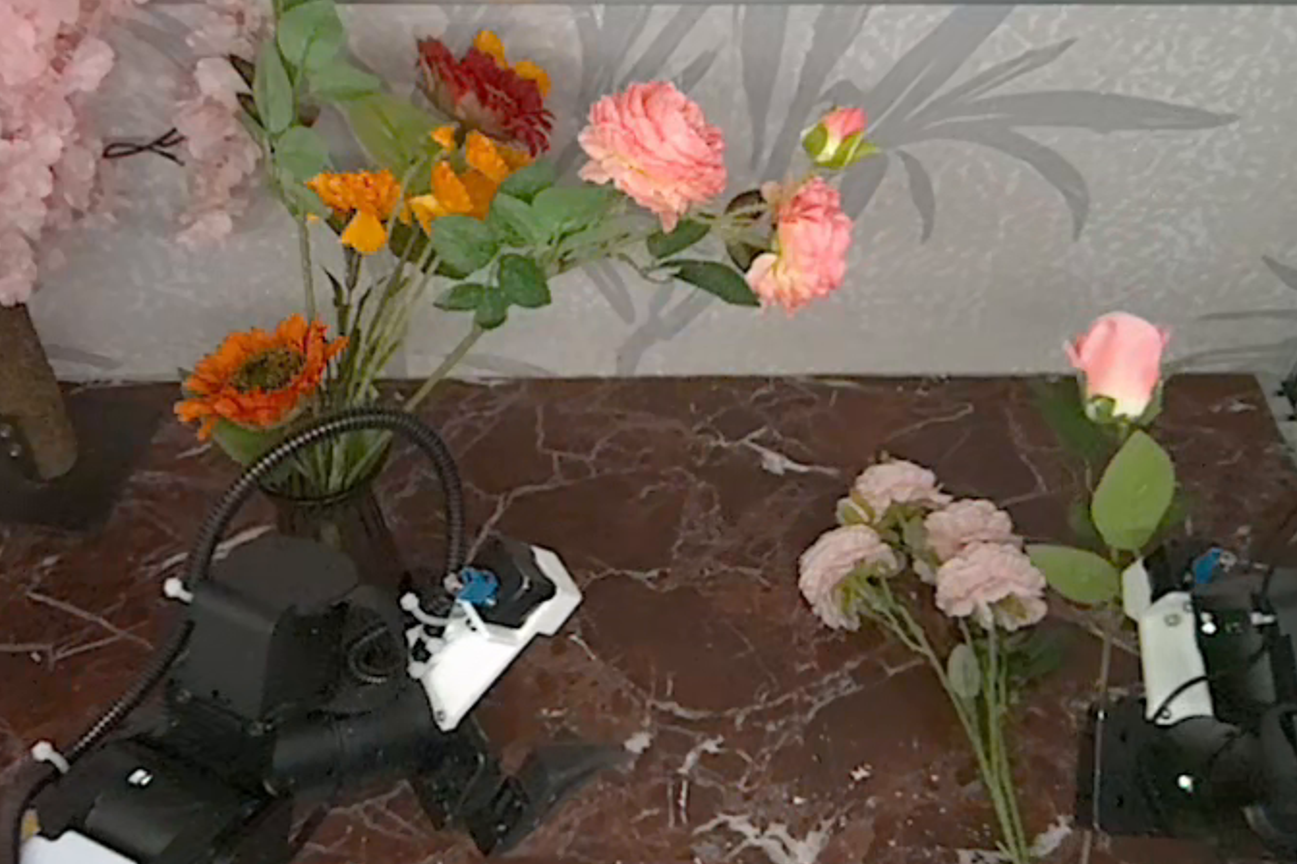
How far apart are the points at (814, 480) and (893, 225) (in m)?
0.217
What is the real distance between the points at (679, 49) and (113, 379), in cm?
56.9
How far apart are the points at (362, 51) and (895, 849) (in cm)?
68.0
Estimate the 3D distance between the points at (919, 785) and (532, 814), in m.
0.408
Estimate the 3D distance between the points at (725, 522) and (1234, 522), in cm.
40.9
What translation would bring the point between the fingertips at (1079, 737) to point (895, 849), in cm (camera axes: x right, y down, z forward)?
-6.8, 10.1, 15.7
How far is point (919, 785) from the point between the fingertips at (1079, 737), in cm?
20.5
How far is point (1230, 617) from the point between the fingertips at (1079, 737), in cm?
21.3
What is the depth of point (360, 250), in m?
0.887
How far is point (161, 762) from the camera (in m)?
0.591
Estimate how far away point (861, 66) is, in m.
1.052
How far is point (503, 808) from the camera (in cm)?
68.0
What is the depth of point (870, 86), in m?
1.070
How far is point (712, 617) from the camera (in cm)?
108.1
